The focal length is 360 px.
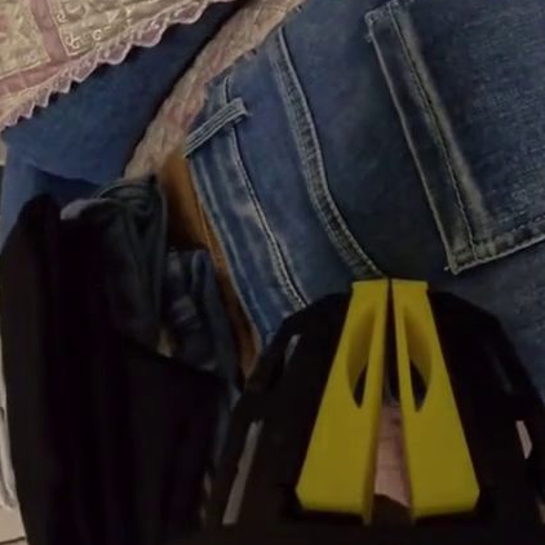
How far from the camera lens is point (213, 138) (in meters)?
0.343

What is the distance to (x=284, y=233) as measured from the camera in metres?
0.306

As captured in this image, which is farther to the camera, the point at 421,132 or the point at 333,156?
the point at 333,156

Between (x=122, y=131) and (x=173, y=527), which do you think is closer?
(x=173, y=527)

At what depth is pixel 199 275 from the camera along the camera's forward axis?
0.406 meters

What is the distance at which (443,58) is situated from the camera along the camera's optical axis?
192 mm

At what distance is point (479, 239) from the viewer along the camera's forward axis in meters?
0.188

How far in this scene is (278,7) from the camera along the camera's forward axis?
14.81 inches

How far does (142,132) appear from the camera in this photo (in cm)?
66.4

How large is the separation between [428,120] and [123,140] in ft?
1.942

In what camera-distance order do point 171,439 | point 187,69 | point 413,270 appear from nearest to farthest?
point 413,270 < point 171,439 < point 187,69

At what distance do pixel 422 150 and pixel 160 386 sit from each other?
0.258m

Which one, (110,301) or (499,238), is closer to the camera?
(499,238)

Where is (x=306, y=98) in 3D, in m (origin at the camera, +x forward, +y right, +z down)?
(0.280, 0.021, -0.140)

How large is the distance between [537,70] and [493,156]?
0.062 metres

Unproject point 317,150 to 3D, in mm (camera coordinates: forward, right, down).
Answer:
(274, 31, -94)

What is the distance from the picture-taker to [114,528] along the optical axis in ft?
0.725

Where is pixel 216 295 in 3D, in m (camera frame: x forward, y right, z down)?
(0.400, -0.061, 0.024)

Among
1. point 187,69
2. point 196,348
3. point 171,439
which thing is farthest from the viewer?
point 187,69

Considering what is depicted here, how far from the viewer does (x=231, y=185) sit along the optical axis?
33.6 cm

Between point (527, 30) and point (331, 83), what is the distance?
0.151 m

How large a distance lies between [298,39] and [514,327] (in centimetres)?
28.7

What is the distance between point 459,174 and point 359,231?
0.268 feet
